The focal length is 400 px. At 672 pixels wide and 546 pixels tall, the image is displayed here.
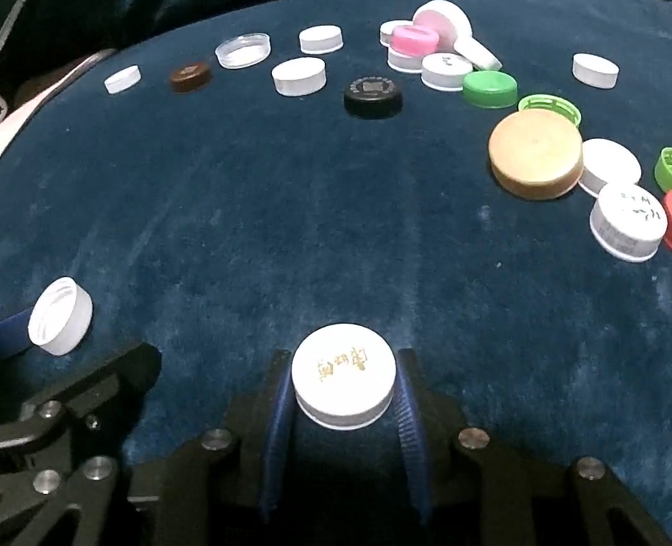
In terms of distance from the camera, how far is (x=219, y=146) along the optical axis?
185mm

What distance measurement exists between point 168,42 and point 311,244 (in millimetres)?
351

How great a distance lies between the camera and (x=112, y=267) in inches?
5.85

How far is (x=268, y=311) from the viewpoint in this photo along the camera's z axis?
12.5 centimetres

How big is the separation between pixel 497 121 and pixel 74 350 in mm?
212

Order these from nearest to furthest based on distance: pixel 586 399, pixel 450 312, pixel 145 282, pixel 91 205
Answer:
pixel 586 399 < pixel 450 312 < pixel 145 282 < pixel 91 205

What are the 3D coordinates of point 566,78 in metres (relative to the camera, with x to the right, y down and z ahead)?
(0.142, -0.120, 0.192)

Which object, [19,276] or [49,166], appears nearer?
[19,276]

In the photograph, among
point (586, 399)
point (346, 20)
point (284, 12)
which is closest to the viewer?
point (586, 399)

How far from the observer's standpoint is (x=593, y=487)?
58 mm

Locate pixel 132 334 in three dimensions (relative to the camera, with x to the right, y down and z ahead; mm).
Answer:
(-73, 22, 127)

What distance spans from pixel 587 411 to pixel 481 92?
155mm

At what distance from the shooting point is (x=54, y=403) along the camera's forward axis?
0.278 ft

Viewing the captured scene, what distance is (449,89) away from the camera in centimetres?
19.3

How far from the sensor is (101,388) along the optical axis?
0.327 ft

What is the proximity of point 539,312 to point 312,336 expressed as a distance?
6.9 centimetres

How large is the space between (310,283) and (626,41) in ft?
1.17

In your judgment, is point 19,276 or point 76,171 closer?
point 19,276

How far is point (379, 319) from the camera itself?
118mm

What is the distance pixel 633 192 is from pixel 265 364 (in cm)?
14.4

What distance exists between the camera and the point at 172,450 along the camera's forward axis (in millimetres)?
102

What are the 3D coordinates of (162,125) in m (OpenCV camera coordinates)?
(-0.106, -0.090, 0.212)
